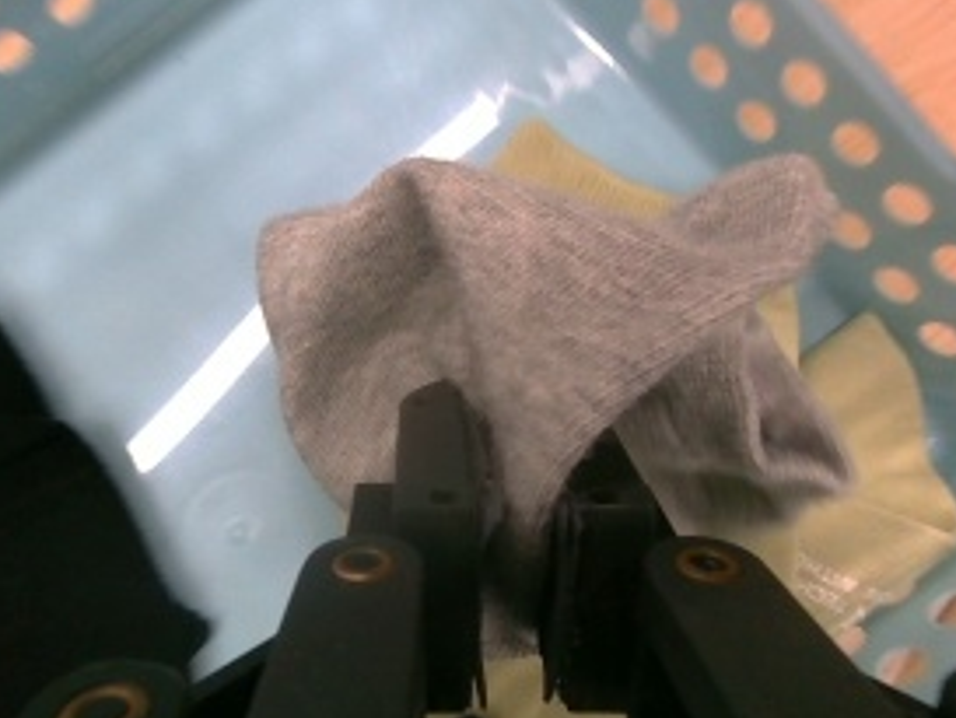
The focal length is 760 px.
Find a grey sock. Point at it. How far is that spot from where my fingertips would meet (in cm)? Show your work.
Where the fingertips would meet: pixel (485, 446), depth ~ 11.4 cm
Grey sock: pixel (467, 281), depth ~ 9.8 cm
Ahead = object depth - fingertip depth = 9.8 - 11.4 = -1.6 cm
Right of the fingertips ~ -0.4 cm
Down from the fingertips ~ -2.2 cm
Distance = sqrt(ahead**2 + right**2 + down**2) = sqrt((-1.6)**2 + (-0.4)**2 + (-2.2)**2) = 2.7 cm
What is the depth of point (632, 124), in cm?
17.3
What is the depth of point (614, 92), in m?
0.173
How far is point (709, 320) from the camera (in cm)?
9.4
